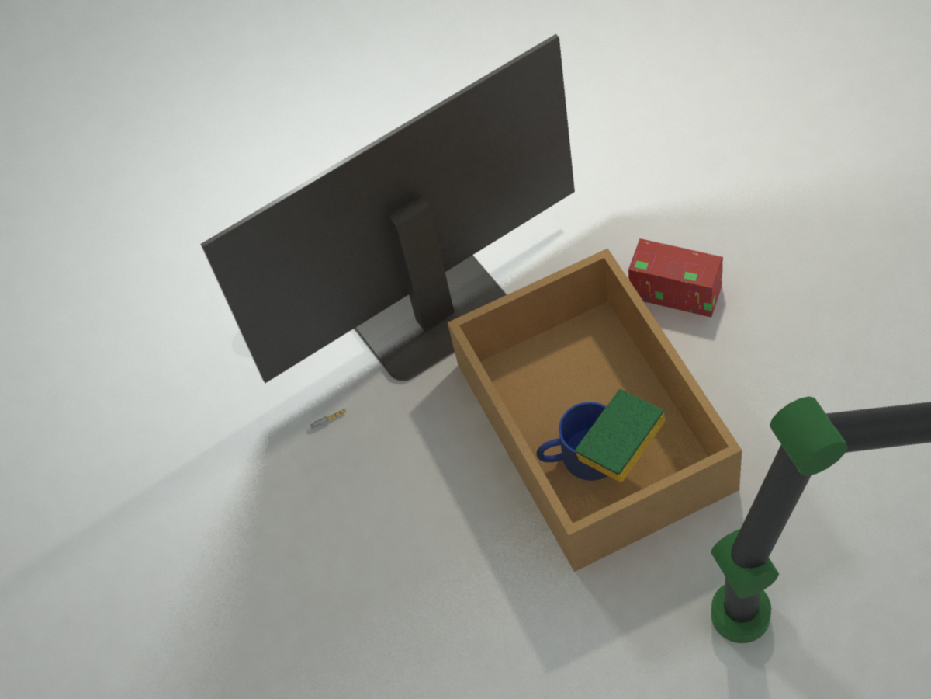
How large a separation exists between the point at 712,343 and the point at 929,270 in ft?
1.136

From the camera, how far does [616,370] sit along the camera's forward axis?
7.514 feet

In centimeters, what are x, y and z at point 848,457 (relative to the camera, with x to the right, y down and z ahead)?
(53.7, 15.2, 217.4)

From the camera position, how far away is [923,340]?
2257mm

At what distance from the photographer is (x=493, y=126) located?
2.143 m

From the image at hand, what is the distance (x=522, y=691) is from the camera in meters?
2.054

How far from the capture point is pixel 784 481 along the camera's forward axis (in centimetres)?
174.0

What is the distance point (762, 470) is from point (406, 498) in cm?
50.6

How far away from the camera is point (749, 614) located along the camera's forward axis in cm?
201.1

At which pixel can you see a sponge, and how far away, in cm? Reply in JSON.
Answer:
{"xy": [620, 435], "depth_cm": 210.6}

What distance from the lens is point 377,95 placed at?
2.632 meters

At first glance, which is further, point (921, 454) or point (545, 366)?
point (545, 366)

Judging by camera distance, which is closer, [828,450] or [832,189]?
[828,450]

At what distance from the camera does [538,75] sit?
212.0cm

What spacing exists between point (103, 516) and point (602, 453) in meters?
0.743

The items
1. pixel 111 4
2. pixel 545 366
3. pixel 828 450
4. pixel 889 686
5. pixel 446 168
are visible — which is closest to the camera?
pixel 828 450

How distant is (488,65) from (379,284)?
0.570m

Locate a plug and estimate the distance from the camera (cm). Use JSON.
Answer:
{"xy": [326, 419], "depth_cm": 229.6}

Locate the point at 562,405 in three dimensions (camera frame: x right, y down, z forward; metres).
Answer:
(0.141, 0.082, 2.270)
